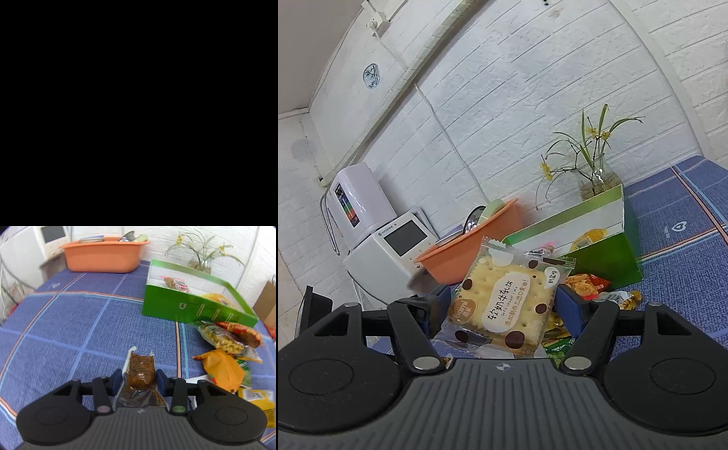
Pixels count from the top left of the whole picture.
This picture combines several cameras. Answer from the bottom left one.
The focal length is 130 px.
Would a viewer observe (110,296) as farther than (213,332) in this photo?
Yes

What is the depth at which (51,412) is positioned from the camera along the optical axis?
0.152ft

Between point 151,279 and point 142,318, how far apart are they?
0.658 feet

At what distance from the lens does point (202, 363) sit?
0.651 feet

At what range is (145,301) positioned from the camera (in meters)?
0.228

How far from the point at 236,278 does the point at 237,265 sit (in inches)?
3.02

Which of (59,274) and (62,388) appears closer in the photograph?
(62,388)

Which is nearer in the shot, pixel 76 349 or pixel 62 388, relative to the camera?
pixel 62 388

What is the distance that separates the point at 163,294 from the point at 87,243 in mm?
298

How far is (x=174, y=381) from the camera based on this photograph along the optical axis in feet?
0.325

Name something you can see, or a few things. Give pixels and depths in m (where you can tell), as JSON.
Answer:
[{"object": "orange bag", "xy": [222, 370], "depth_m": 0.146}, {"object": "macaroni bag", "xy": [222, 339], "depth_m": 0.172}, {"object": "red bag", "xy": [245, 332], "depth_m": 0.157}, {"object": "orange basin", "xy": [103, 255], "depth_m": 0.324}, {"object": "cardboard bag", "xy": [267, 305]}, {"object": "yellow packet", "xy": [219, 298], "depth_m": 0.277}]

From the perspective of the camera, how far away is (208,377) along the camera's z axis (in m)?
0.169

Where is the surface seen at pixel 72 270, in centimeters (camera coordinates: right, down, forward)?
(-26.6, -26.5, 38.5)

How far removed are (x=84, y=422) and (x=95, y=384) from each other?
39 mm

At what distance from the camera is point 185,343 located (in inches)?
8.70

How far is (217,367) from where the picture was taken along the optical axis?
0.154 m

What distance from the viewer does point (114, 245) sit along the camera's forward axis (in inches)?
11.46

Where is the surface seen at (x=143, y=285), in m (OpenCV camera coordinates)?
(0.005, -0.155, 0.344)
